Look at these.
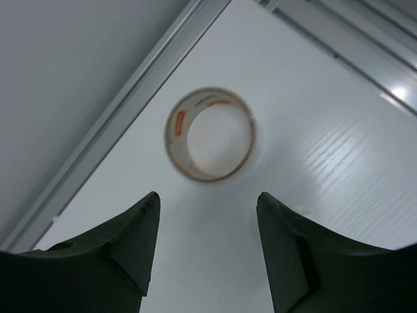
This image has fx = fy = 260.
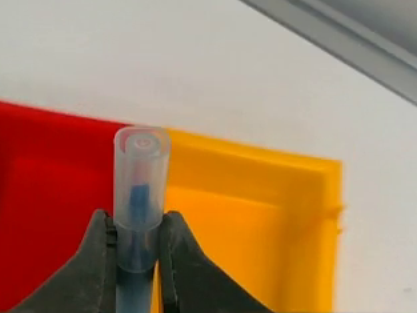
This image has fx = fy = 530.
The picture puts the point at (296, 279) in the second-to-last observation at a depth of 82 millimeters.
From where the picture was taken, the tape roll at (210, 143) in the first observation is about 269 millimeters away.
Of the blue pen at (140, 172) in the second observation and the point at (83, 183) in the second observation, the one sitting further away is the point at (83, 183) in the second observation.
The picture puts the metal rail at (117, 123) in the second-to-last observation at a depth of 313 millimeters.
